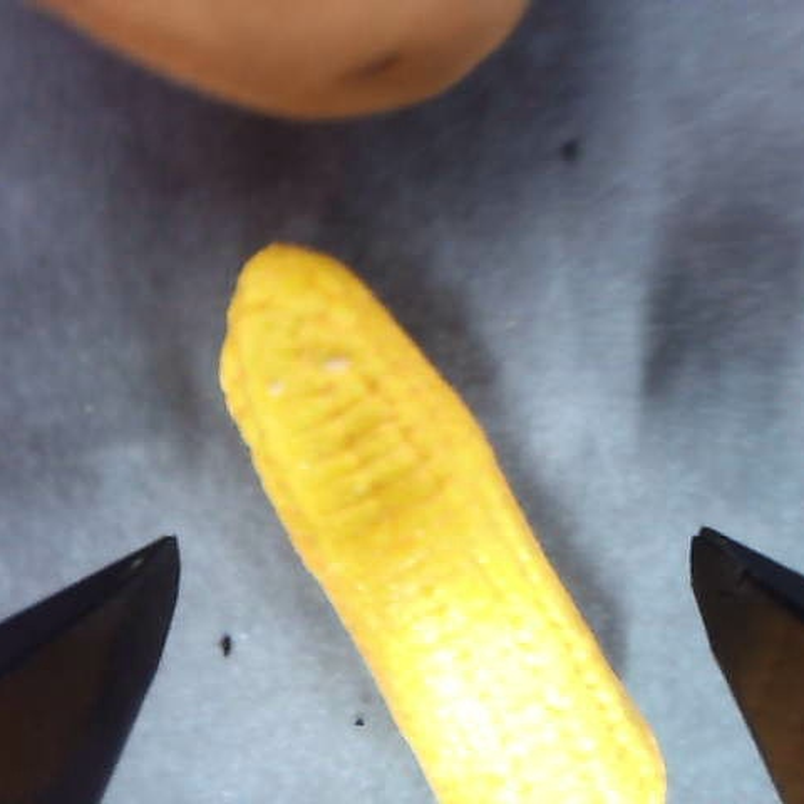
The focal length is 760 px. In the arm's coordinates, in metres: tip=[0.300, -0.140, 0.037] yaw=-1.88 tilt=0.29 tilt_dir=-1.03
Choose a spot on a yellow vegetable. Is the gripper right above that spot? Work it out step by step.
Yellow vegetable: pixel (427, 568)
Where the gripper would land: (437, 556)
Error right in the image: about -0.003 m
Error up in the image: about 0.001 m
Image right, in the arm's axes = (cos(yaw), sin(yaw)) = (cos(-1.88), sin(-1.88)) = (-0.304, -0.953)
Image up, in the arm's axes = (-sin(yaw), cos(yaw)) = (0.953, -0.304)
Move = error right * image right + error up * image up = -0.003 * (-0.304, -0.953) + 0.001 * (0.953, -0.304) = (0.002, 0.003) m
Target = tip + move = (0.300, -0.140) + (0.002, 0.003) = (0.302, -0.137) m
Distance to move = sqrt(0.002^2 + 0.003^2) = 0.004 m
Lined up (within 0.02 m)? 0.004 < 0.02, so yes
